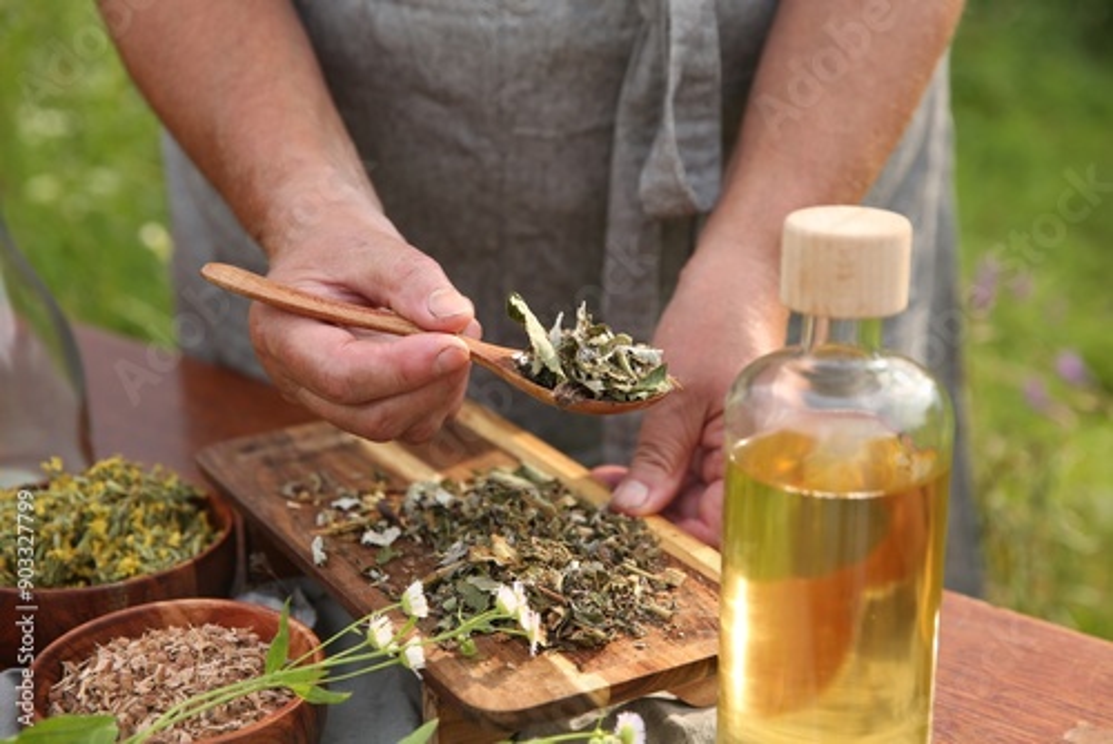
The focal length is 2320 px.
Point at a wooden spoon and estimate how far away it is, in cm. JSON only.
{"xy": [401, 330], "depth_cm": 91.5}
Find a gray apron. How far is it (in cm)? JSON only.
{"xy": [566, 174], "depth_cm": 115.6}
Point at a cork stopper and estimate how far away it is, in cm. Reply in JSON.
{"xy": [846, 261], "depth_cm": 73.5}
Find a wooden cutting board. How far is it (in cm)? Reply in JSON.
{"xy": [497, 662], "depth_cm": 83.0}
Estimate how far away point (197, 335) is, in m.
1.304
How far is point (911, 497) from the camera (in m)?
0.755
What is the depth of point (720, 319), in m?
1.004
